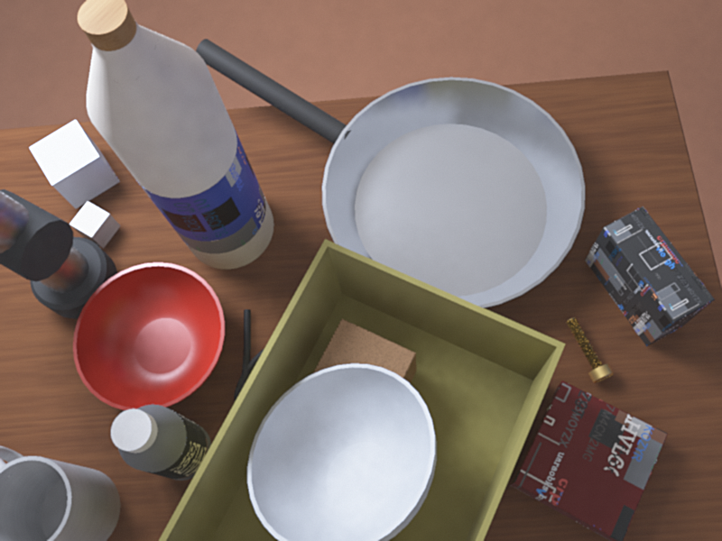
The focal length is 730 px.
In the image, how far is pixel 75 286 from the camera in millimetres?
667

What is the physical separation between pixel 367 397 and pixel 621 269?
0.795 ft

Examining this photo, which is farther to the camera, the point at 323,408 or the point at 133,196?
the point at 133,196

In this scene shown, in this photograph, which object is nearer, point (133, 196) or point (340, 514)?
point (340, 514)

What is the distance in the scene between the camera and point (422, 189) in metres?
0.714

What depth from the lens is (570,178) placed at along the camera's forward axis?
67.2 cm

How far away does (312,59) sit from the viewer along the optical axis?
1.923 m

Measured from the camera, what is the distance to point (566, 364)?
0.647 meters

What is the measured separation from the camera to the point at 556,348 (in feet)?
1.743

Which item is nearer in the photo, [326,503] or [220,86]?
[326,503]

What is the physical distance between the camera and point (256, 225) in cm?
66.3

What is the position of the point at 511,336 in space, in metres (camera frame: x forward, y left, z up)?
(0.560, -0.116, -0.051)

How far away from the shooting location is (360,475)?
22.09 inches

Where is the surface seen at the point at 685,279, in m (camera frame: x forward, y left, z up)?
(0.588, -0.263, -0.007)

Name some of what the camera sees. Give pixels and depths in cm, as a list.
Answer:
- bottle (160, 442): 54.3 cm
- box (646, 276): 59.1 cm
- cube (74, 164): 69.8 cm

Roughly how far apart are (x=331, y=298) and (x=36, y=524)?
1.041ft

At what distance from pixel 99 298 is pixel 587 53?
5.150ft

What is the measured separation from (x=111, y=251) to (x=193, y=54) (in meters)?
0.288
